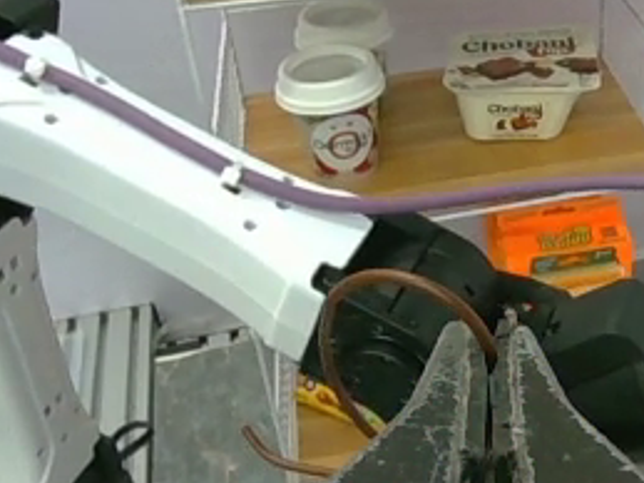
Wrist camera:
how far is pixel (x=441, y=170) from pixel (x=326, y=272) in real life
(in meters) 0.283m
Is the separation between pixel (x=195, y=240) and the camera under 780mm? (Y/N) Y
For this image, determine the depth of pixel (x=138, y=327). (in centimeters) 97.6cm
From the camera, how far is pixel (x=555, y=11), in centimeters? 79.5cm
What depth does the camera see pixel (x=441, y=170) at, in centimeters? 66.3cm
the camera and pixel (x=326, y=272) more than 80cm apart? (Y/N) N
